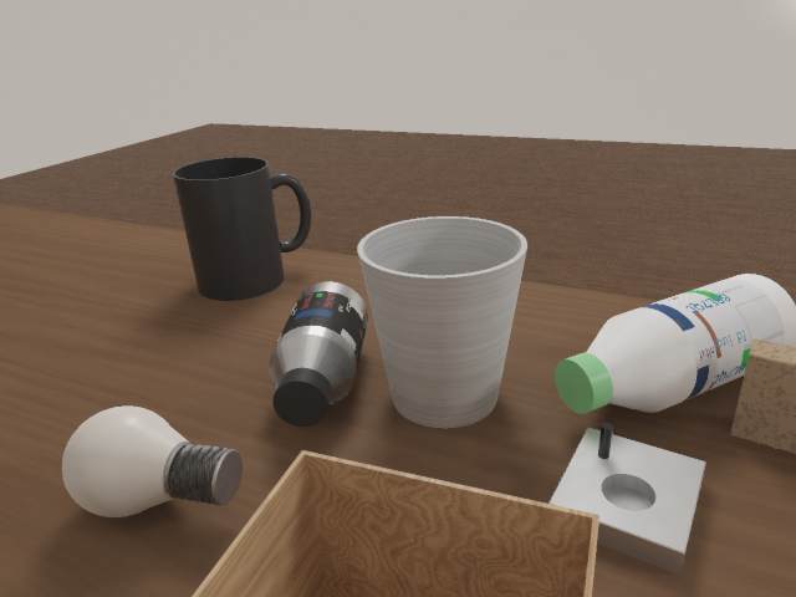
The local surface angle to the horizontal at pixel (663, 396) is 79°.
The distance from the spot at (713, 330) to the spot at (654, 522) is 12.1 cm.
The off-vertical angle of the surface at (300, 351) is 58°.
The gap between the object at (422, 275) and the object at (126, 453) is 9.4 cm.
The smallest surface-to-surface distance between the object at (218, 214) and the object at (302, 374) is 10.1 cm.
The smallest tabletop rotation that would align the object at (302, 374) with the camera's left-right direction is 86°.
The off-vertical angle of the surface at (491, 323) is 8°.
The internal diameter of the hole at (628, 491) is 2.3 cm.
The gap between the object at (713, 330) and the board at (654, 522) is 0.7 cm.
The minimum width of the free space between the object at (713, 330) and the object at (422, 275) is 2.8 cm.
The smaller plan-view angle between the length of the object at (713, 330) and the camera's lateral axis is 27°.
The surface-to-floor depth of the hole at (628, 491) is 0.8 cm.
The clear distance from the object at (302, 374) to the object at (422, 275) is 1.6 cm.
